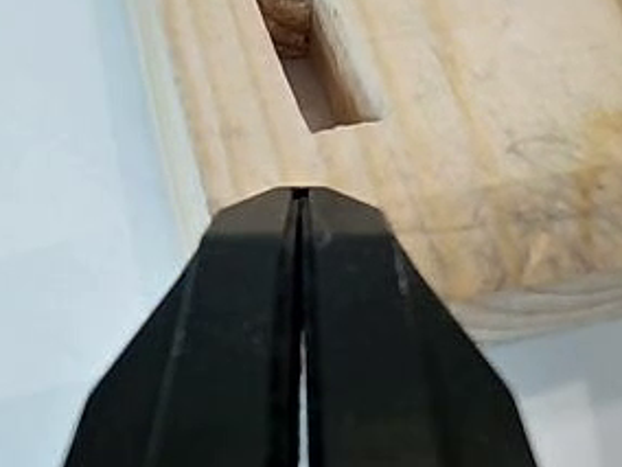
lens-to-spot at x=244, y=145 distance	0.102 m
range to the spot at x=482, y=319	0.103 m
measured distance the spot at x=263, y=31 to the spot at x=517, y=77	0.046 m
range to the spot at x=16, y=77	0.130 m
distant one of the spot at x=274, y=297, the spot at x=263, y=31	The spot at x=263, y=31
the spot at x=517, y=77 distance from viewpoint	0.117 m
